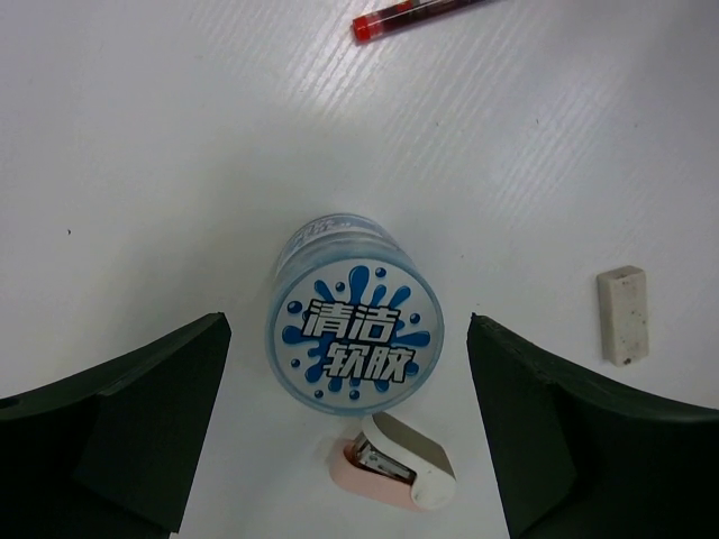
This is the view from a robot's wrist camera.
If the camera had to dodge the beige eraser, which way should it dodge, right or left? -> Left
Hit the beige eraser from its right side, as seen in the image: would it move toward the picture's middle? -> Yes
